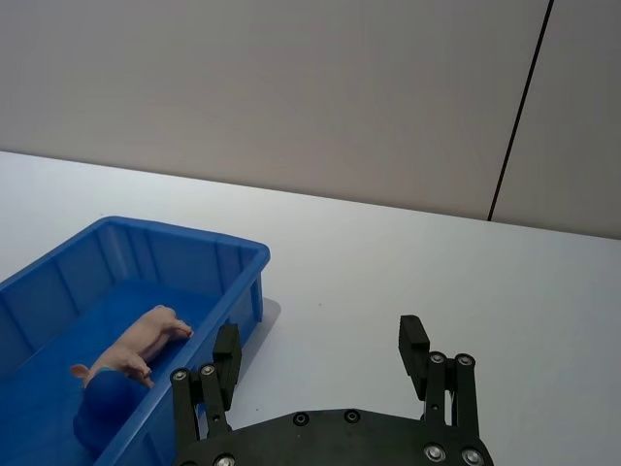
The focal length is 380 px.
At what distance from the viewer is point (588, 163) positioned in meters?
0.430

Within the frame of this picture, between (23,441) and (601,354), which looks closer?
(23,441)

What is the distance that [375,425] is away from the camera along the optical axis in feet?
0.361

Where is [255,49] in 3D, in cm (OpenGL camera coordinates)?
(-6.8, 23.5, -48.4)

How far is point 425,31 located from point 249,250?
309 mm

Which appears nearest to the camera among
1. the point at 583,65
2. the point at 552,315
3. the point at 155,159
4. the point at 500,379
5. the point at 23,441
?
the point at 23,441

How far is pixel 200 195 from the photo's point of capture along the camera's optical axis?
0.561m

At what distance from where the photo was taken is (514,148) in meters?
0.447

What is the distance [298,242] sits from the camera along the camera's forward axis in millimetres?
461

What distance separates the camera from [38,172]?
2.059ft

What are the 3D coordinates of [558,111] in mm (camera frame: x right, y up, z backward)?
(272, 134, -414)

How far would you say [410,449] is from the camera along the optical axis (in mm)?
103

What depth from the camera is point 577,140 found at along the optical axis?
0.421 m

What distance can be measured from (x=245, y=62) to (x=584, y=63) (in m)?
0.384

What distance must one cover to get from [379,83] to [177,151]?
33.4 centimetres

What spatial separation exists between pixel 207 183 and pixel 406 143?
1.000 feet

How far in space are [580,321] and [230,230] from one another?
385 millimetres

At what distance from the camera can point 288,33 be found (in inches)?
18.18

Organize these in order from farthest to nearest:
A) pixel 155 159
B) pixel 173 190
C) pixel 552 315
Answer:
pixel 155 159 > pixel 173 190 > pixel 552 315

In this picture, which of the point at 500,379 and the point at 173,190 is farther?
the point at 173,190

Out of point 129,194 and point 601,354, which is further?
point 129,194

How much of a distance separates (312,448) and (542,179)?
1.524ft

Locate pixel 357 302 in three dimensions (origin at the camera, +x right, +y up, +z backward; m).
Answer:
(0.047, -0.068, -0.375)
